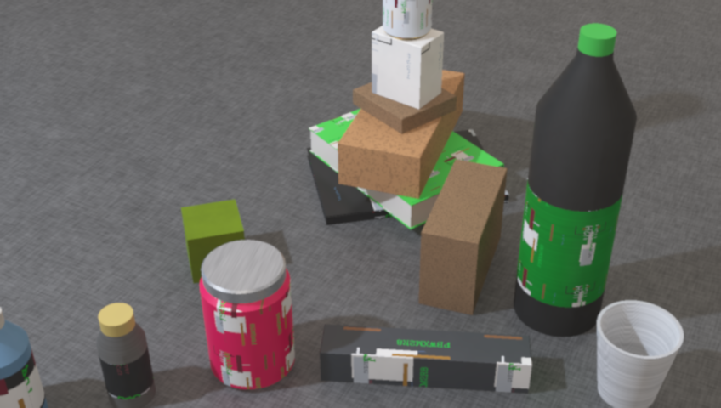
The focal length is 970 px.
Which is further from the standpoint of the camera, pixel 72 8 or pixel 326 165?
pixel 72 8

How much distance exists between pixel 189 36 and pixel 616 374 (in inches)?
36.00

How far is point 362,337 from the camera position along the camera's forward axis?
2.969 ft

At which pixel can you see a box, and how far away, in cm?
[462,236], 93.7 cm

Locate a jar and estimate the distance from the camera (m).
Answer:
[247, 314], 0.842 m

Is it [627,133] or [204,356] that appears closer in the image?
[627,133]

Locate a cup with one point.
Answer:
(638, 337)

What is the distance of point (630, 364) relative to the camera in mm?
834

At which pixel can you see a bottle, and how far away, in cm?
[575, 190], 85.5 cm

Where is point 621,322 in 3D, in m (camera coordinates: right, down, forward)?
(0.241, 0.110, 0.891)

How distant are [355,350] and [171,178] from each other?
40.9 cm

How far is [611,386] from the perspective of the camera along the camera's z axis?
2.847ft

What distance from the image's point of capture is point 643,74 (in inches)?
54.99

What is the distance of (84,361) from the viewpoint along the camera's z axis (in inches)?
36.81

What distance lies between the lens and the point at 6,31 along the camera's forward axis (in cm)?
152.2

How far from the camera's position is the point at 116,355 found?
33.20 inches

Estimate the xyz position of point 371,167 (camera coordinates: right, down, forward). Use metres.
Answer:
(0.013, -0.041, 1.067)

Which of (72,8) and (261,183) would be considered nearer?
(261,183)

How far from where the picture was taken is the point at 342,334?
0.909 m

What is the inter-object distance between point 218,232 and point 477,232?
0.269m

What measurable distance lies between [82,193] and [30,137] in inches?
6.38
